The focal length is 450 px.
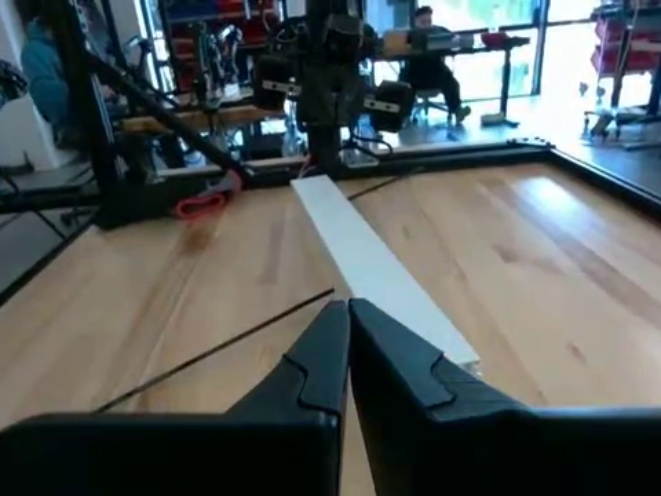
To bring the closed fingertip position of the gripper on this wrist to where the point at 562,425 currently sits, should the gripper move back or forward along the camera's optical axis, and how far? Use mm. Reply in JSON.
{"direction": "back", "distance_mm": 74}

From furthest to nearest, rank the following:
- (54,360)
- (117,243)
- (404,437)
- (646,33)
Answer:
1. (646,33)
2. (117,243)
3. (54,360)
4. (404,437)

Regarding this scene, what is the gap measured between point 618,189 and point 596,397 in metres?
0.44

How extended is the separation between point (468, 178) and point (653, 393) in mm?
529

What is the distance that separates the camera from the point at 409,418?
2.48 inches

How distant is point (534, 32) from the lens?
397.9 cm

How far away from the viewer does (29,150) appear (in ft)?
11.71

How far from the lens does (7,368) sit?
1.322 feet

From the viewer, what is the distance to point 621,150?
3428mm

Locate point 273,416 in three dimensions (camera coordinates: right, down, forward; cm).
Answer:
(-0.7, 2.1, 5.5)

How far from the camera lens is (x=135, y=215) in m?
0.74

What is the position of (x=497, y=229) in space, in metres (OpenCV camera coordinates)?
(0.215, -0.024, 0.584)

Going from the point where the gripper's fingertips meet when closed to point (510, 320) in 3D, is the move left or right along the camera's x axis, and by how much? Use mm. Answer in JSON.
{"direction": "right", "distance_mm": 152}

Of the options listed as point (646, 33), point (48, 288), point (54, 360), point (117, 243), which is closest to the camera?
point (54, 360)

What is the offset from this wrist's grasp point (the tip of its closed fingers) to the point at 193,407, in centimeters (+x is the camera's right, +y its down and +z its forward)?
(-11.0, 10.0, 22.2)

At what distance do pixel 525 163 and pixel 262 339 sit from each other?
644 mm

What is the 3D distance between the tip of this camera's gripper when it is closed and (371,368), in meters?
0.03

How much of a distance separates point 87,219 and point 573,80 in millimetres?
4607

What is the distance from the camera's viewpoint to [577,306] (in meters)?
0.41

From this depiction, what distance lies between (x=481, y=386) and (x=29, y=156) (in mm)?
4392

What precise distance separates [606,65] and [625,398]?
436.8 cm

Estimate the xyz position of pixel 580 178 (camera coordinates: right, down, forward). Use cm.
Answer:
(40.2, -11.2, 73.2)

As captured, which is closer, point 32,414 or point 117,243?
point 32,414

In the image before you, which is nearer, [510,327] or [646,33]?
[510,327]

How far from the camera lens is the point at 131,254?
0.62 metres

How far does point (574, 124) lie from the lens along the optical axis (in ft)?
13.14

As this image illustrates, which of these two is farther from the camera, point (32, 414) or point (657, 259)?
point (657, 259)
